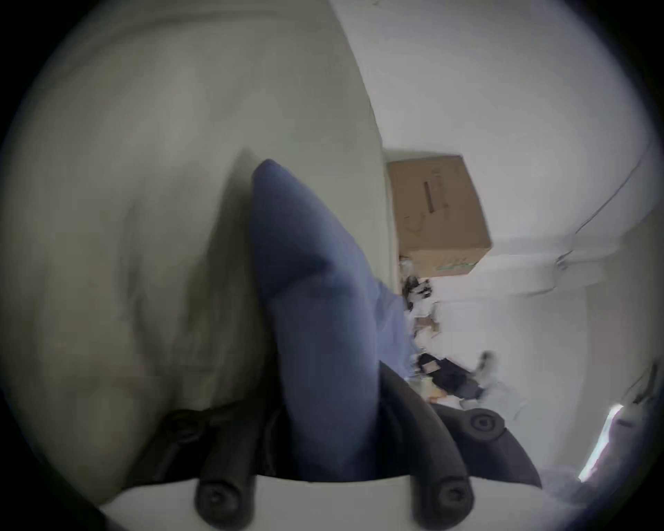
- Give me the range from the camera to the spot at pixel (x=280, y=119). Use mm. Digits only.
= 97
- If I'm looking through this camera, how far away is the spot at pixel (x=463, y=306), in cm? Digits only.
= 280.4
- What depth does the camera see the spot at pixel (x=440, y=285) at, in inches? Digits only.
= 108.9
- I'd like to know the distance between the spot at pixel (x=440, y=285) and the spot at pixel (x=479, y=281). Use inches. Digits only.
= 31.6
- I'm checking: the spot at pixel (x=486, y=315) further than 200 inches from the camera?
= No
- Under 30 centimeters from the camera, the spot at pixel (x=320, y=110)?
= Yes
